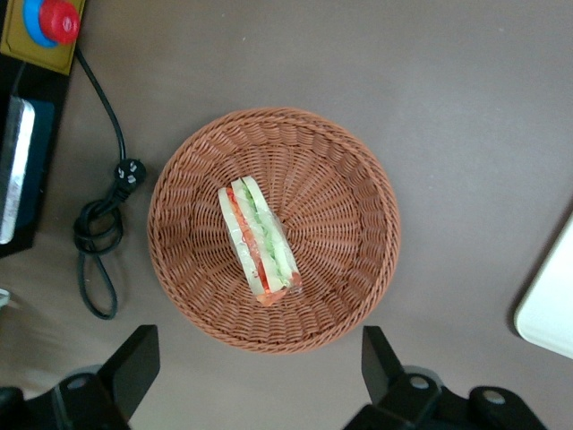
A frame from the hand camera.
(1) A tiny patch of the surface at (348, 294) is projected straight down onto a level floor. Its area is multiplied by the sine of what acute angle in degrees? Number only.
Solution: 28
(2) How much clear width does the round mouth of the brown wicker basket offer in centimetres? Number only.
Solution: 27.2
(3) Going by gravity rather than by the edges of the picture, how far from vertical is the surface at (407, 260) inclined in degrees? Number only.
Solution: 90
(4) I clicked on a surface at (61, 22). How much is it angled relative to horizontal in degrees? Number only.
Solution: 74
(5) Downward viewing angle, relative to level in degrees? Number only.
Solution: 79
